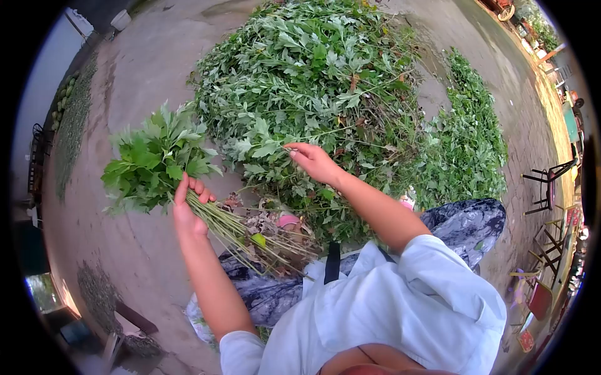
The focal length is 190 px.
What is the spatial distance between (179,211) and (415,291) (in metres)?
0.364

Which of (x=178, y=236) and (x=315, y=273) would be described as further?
(x=315, y=273)

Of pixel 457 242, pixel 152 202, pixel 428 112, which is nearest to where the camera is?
pixel 152 202

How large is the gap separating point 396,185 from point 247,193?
0.598 meters

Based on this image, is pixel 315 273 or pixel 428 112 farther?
pixel 428 112

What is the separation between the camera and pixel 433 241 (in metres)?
0.263

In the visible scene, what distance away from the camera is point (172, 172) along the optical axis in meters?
0.232

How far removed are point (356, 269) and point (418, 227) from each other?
0.151 metres

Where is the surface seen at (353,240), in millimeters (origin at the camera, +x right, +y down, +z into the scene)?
(202, 235, 748)

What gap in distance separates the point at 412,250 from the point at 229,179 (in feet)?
2.271

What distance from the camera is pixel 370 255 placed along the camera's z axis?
1.183 ft

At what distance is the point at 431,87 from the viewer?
0.767 m

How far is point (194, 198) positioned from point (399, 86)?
580mm

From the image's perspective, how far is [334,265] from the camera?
40.6 centimetres

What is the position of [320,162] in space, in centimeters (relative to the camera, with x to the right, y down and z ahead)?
(3.2, -4.0, 37.7)

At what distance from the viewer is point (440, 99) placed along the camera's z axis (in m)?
0.780

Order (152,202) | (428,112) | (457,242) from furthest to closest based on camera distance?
1. (428,112)
2. (457,242)
3. (152,202)

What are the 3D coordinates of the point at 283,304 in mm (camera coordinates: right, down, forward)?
(-47, 276, 370)

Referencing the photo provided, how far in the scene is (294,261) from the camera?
1.302 feet

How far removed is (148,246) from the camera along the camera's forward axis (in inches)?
28.67

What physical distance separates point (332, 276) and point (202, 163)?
0.345 metres

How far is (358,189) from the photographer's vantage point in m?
0.356
